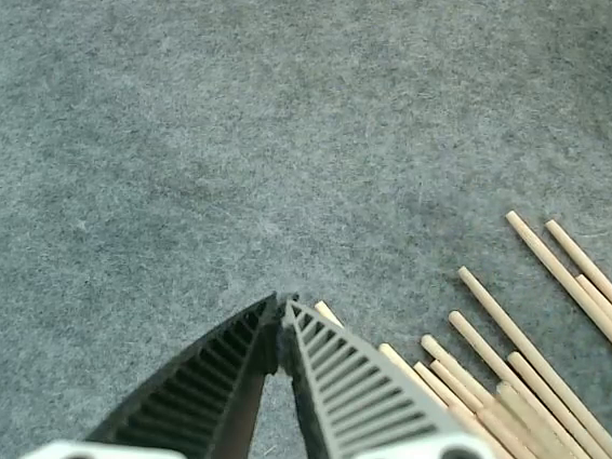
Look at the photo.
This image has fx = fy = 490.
[INFO] the surface at 381,227 distance from the surface at 169,50 (cm): 14.8
[INFO] depth to the surface at 361,440 (cm): 7.9
[INFO] sensor-to-surface at 169,50 distance (cm): 26.2
[INFO] closer: the surface at 255,346 or the surface at 205,304: surface at 255,346
[INFO] depth reading for the surface at 381,227 (cm): 22.7
[INFO] distance the surface at 361,440 to the surface at 205,304 (cm): 14.4
[INFO] 3D dist the surface at 420,28 to the surface at 174,192 (cm): 15.9
